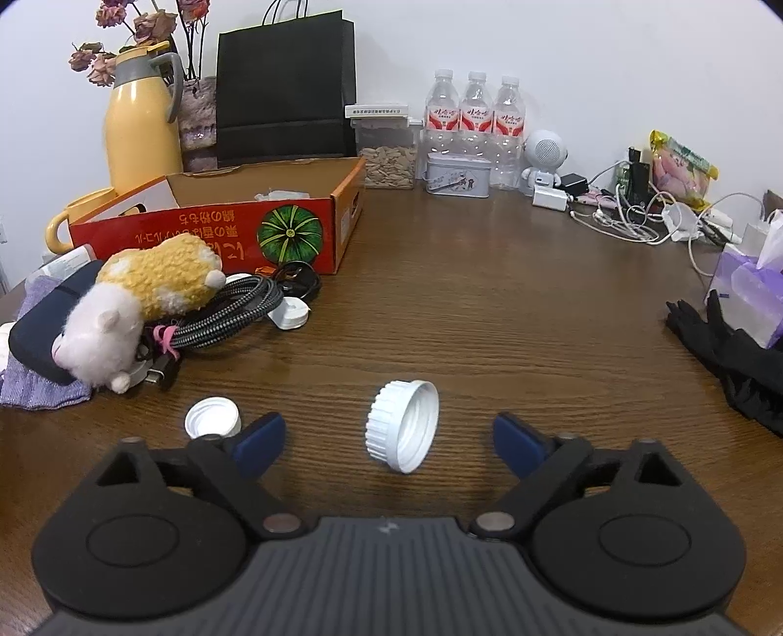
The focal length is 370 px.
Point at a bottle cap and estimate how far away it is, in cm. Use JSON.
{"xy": [402, 425], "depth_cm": 14.0}
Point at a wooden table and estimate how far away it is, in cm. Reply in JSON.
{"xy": [489, 304], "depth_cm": 28.2}
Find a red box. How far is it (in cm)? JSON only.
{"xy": [220, 235], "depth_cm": 29.2}
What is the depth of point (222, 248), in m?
0.300
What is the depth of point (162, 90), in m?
0.420
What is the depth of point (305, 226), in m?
0.287
